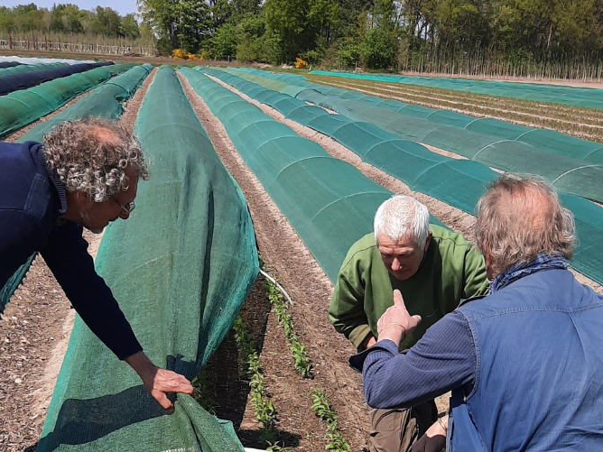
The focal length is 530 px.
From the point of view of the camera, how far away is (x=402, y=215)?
2498 millimetres

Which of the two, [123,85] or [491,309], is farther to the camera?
[123,85]

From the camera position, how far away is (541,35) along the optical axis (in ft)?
185

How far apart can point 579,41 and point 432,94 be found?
109 ft

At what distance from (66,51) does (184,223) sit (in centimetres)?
6468

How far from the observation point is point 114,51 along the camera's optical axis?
65.9 meters

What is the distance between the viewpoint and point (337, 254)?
6346mm

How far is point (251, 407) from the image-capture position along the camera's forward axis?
3971 mm

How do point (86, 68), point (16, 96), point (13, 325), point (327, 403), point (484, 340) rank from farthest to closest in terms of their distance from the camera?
1. point (86, 68)
2. point (16, 96)
3. point (13, 325)
4. point (327, 403)
5. point (484, 340)

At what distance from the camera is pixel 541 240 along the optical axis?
5.57ft

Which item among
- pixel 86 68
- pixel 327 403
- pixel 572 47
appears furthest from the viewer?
pixel 572 47

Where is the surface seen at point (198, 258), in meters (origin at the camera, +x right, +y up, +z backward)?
(-0.85, -0.27, -4.41)

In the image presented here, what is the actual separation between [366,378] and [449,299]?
3.79ft

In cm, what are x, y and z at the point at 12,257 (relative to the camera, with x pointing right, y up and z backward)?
(-103, -11, -191)

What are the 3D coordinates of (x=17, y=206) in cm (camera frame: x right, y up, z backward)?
(-99, 7, -186)

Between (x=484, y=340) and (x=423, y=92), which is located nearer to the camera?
(x=484, y=340)

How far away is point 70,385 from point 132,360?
0.79m

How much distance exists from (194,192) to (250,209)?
2.99m

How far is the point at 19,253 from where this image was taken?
1.92 metres

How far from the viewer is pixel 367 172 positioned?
36.5ft

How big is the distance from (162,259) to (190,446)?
7.14ft

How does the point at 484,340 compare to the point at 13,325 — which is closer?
the point at 484,340

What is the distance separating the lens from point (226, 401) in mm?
3993
